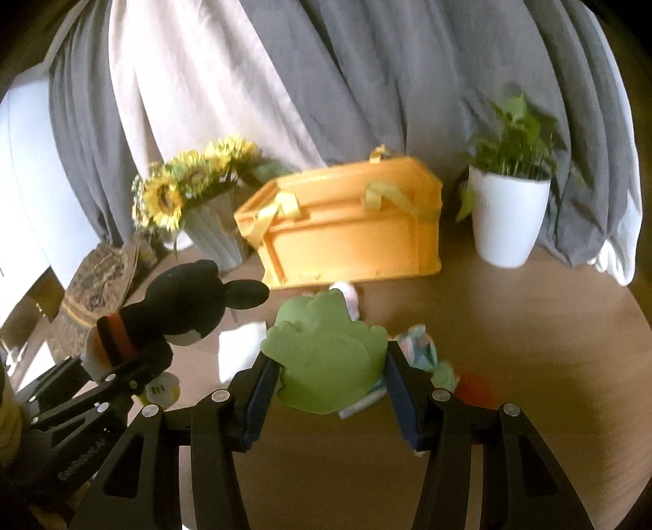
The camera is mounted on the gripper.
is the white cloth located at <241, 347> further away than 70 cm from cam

no

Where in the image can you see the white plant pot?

<509, 216>

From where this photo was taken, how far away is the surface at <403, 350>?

23.4 cm

